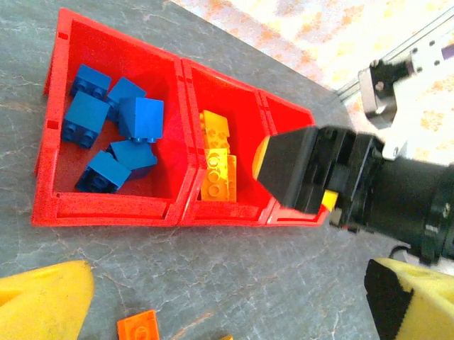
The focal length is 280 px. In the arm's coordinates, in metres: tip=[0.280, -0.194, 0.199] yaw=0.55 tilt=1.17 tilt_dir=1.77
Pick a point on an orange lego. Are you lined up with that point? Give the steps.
Orange lego: at (140, 326)
Spot straight below the gripper: (80, 320)
Error right in the picture ≈ 0.043 m
Error up in the picture ≈ -0.002 m
Picture right, in the arm's axes = (cos(yaw), sin(yaw)) = (cos(0.55), sin(0.55)) = (0.853, 0.523)
Picture up, in the arm's axes = (-sin(yaw), cos(yaw)) = (-0.523, 0.853)
Move = error right * picture right + error up * picture up = 0.043 * (0.853, 0.523) + (-0.002) * (-0.523, 0.853) = (0.038, 0.021) m
Target = tip + move = (0.280, -0.194) + (0.038, 0.021) = (0.318, -0.173) m
Length of the move = sqrt(0.038^2 + 0.021^2) = 0.043 m
Lined up (within 0.02 m)? 0.043 >= 0.02, so no
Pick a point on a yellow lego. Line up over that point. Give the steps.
Yellow lego: at (215, 185)
Spot straight below the gripper: (80, 320)
Error right in the picture ≈ 0.099 m
Error up in the picture ≈ 0.140 m
Picture right, in the arm's axes = (cos(yaw), sin(yaw)) = (cos(0.55), sin(0.55)) = (0.853, 0.523)
Picture up, in the arm's axes = (-sin(yaw), cos(yaw)) = (-0.523, 0.853)
Move = error right * picture right + error up * picture up = 0.099 * (0.853, 0.523) + 0.140 * (-0.523, 0.853) = (0.011, 0.171) m
Target = tip + move = (0.280, -0.194) + (0.011, 0.171) = (0.291, -0.023) m
Length of the move = sqrt(0.011^2 + 0.171^2) = 0.171 m
Already lined up (within 0.02 m)? 0.171 >= 0.02, so no
